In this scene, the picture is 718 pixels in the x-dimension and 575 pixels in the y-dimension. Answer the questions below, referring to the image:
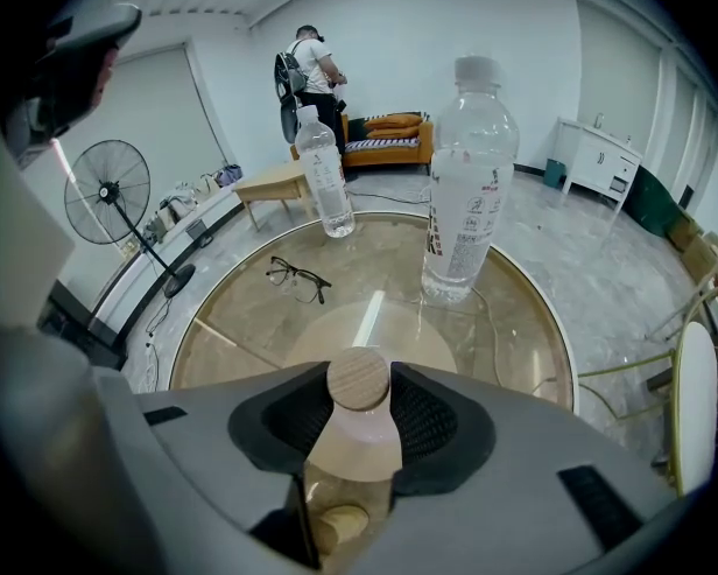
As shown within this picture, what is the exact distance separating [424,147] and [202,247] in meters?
2.720

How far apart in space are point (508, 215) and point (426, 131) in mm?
1124

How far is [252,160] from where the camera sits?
6.651 feet

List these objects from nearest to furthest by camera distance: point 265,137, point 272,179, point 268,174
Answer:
point 272,179 → point 268,174 → point 265,137

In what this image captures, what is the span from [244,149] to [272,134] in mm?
601

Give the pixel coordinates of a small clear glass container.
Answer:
[359, 446]

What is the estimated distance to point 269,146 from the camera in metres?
2.170

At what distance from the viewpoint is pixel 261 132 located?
194.0 cm

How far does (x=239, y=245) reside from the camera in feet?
4.772

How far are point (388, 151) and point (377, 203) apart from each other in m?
0.739

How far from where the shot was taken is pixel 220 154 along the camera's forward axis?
1757mm

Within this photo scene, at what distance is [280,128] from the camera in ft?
7.127

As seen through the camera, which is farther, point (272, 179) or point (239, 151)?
point (239, 151)

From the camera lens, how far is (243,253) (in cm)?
133.5

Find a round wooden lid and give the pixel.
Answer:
(357,379)

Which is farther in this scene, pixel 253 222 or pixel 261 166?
pixel 261 166

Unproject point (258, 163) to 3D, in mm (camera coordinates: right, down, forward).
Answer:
(-1537, -1857, 2133)

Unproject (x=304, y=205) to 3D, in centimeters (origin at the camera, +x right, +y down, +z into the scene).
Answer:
(-31.8, -47.5, 95.4)

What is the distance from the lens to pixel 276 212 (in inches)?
67.84
